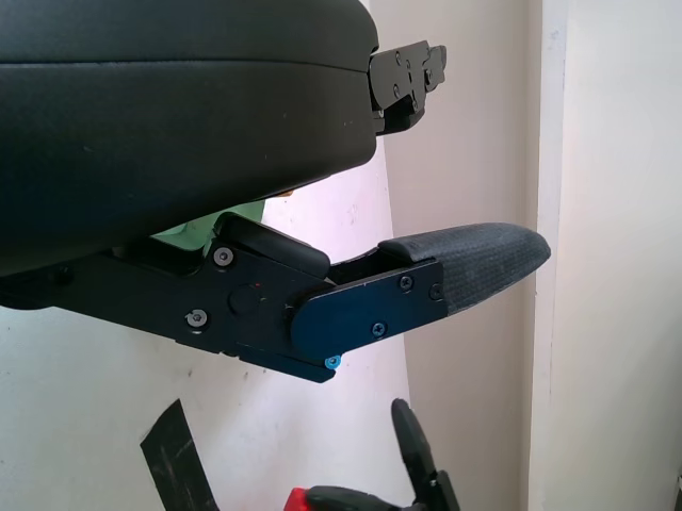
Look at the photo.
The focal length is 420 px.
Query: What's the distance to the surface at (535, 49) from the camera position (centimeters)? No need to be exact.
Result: 52 cm
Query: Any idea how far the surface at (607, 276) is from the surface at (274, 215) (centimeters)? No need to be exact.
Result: 57 cm
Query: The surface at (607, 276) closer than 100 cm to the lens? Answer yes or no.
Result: yes
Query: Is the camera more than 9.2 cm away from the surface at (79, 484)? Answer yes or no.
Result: yes
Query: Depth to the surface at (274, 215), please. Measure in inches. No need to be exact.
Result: 12 in
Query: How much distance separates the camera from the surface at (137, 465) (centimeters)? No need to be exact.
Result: 19 cm
